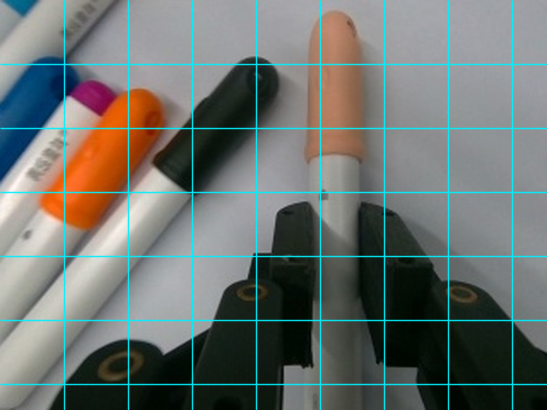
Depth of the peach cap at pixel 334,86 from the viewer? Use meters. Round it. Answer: approximately 0.09 metres
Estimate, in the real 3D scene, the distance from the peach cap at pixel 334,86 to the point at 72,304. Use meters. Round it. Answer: approximately 0.10 metres
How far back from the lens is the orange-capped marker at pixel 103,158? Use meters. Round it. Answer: approximately 0.12 metres
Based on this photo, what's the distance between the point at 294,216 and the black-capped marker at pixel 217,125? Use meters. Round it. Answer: approximately 0.04 metres
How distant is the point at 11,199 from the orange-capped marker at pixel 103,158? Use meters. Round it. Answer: approximately 0.03 metres
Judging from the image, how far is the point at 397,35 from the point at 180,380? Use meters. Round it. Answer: approximately 0.12 metres
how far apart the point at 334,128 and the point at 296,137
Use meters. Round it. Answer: approximately 0.03 metres
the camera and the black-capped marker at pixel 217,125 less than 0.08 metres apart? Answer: nope
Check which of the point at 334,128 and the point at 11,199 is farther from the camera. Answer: the point at 11,199
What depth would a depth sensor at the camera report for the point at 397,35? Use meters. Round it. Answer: approximately 0.12 metres
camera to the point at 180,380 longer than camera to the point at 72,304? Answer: nope
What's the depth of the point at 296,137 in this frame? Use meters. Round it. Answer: approximately 0.12 metres
